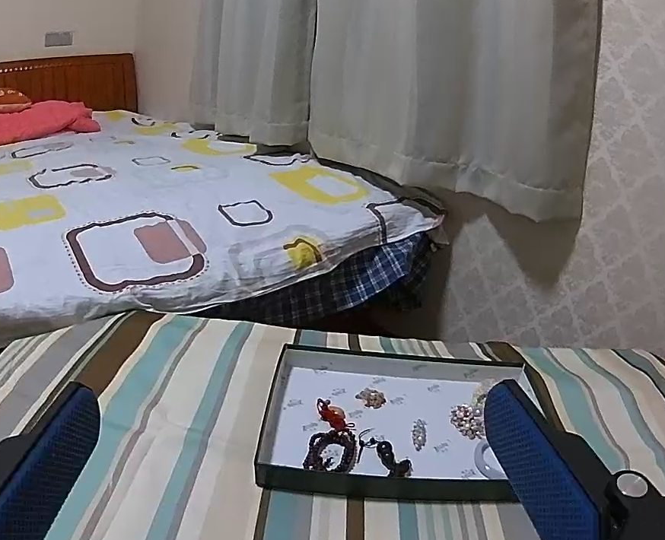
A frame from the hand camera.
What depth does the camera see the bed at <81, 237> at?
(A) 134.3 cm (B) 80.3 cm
(B) 80.3 cm
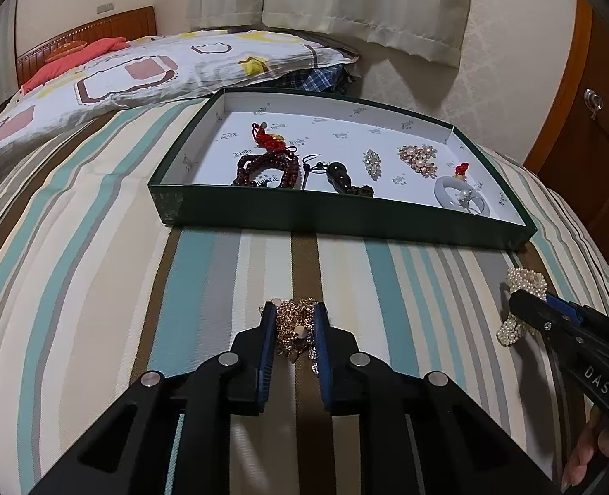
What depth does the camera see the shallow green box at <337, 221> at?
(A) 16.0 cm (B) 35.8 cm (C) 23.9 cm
(A) 16.0 cm
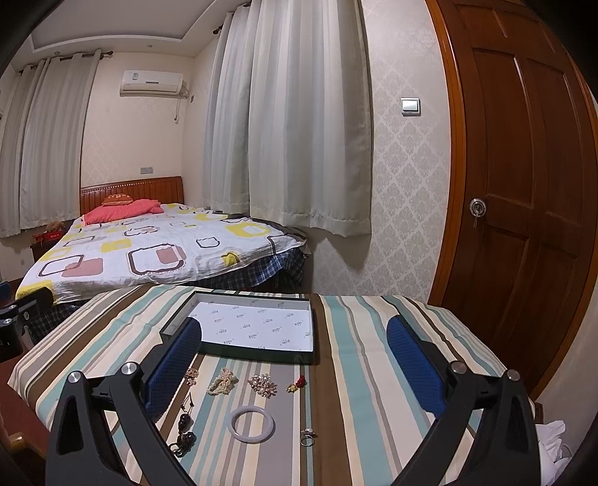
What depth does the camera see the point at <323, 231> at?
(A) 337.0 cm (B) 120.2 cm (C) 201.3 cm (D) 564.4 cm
(B) 120.2 cm
